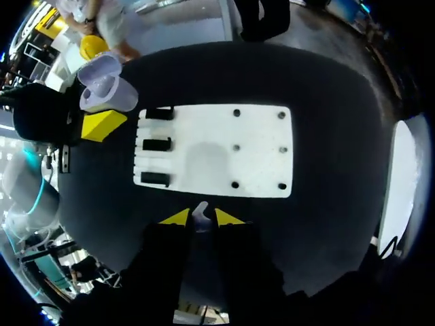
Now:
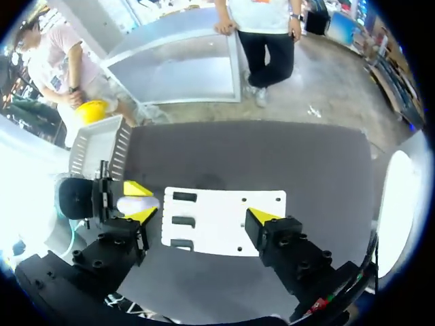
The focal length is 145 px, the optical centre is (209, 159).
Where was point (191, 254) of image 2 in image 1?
[166, 194]
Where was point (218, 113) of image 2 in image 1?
hidden
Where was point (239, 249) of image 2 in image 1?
[234, 185]
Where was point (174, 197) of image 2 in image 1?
[147, 116]
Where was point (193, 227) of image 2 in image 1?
[170, 154]
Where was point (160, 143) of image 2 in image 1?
[139, 70]
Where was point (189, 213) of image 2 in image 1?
[166, 136]
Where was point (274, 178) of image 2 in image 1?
[273, 92]
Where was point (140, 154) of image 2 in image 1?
hidden
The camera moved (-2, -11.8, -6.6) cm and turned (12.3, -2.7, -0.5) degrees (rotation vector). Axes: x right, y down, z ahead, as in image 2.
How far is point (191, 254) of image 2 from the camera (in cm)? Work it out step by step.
Match in image 1: (166, 194)
Lens distortion: too large to triangulate
Depth by eye ≈ 30.3 cm
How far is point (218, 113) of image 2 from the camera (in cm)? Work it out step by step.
Match in image 1: hidden, so can't triangulate
Depth by eye ≈ 122.8 cm
